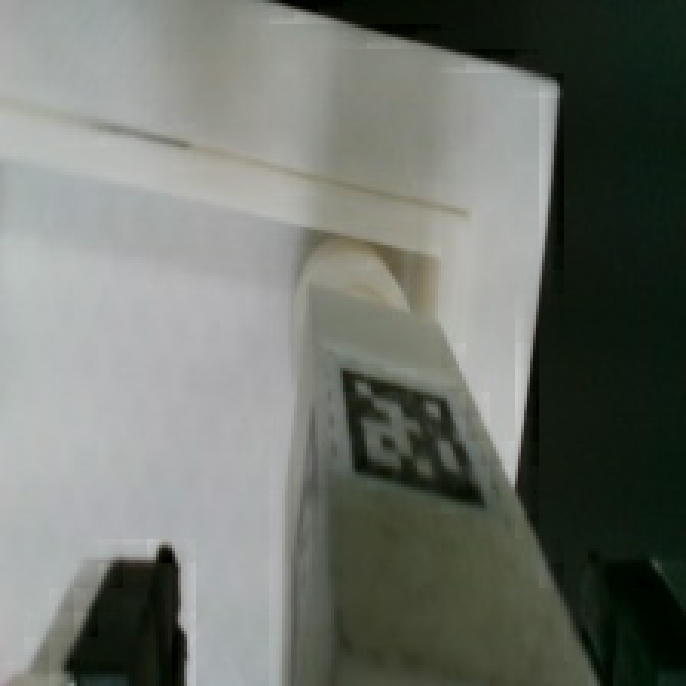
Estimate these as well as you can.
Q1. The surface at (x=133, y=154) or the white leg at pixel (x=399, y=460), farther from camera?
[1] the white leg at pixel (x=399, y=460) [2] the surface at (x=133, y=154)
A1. 2

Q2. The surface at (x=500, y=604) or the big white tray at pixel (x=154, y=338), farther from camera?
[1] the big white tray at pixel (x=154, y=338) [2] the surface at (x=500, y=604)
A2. 1

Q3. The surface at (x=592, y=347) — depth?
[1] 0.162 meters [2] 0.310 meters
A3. 1

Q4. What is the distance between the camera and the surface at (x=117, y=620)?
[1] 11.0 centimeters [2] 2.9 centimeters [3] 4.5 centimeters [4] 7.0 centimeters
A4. 4

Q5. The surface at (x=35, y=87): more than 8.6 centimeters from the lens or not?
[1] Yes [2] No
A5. 1

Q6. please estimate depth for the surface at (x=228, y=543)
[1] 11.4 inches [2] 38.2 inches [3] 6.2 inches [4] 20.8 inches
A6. 3

